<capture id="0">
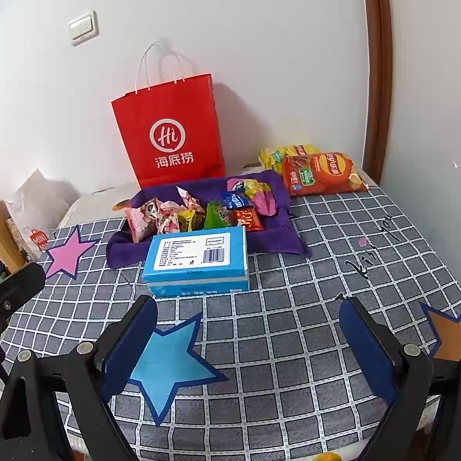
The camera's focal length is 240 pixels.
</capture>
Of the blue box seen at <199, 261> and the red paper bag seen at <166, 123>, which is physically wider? The red paper bag.
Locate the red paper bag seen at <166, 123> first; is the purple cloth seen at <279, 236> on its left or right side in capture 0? Right.
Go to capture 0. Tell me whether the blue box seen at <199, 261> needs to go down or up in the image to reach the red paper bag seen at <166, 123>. Up.
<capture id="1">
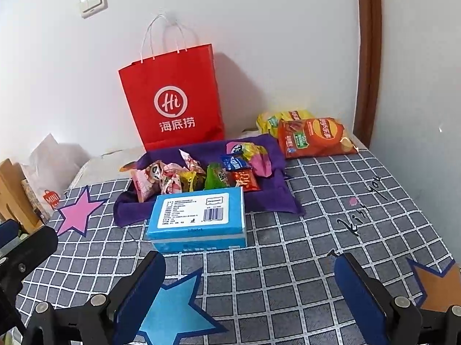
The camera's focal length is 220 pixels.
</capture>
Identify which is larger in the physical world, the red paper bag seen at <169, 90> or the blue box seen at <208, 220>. The red paper bag.
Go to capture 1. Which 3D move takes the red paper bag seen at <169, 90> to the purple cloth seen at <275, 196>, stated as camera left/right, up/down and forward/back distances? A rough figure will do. Right 23cm, down 25cm, back 7cm.
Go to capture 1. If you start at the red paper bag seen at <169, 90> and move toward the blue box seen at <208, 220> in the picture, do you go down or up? Down.
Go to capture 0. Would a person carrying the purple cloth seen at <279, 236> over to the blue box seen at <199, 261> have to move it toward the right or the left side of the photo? Left.
